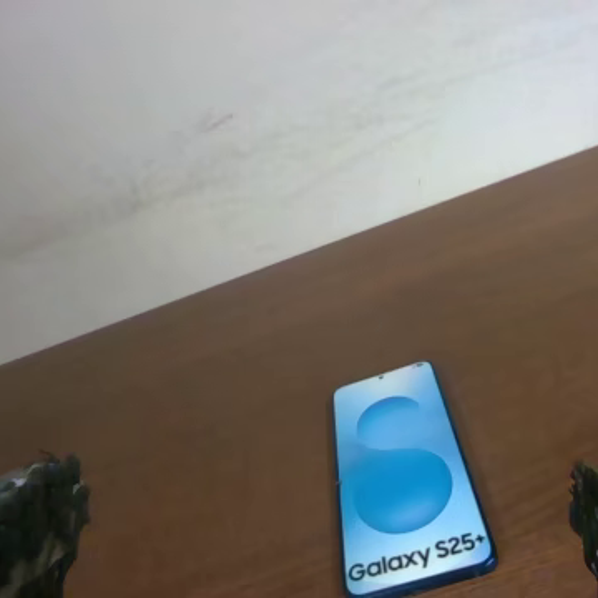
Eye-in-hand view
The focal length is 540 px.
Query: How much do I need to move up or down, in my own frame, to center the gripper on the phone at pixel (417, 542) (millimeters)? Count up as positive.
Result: -153
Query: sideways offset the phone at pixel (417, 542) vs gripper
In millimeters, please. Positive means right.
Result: 39
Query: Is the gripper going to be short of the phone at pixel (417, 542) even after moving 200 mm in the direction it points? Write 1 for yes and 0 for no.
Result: 0
